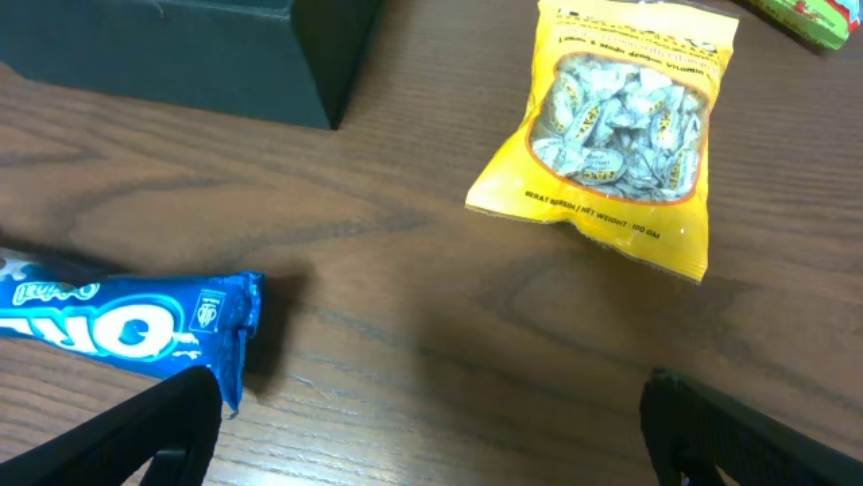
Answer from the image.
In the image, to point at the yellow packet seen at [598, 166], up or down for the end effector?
The answer is up.
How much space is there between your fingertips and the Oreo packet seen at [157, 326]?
Distance is 12.8 cm.
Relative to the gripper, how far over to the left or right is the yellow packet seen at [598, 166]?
Best guess: 7.7 cm right.
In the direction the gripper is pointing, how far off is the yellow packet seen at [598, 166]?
12.5 cm ahead.
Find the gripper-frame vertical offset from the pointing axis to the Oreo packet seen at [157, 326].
It's 2.9 cm down in the gripper's frame.
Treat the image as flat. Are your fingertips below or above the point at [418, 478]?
The fingertips appear above the point at [418, 478] in the image.
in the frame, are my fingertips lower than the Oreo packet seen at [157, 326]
Yes.
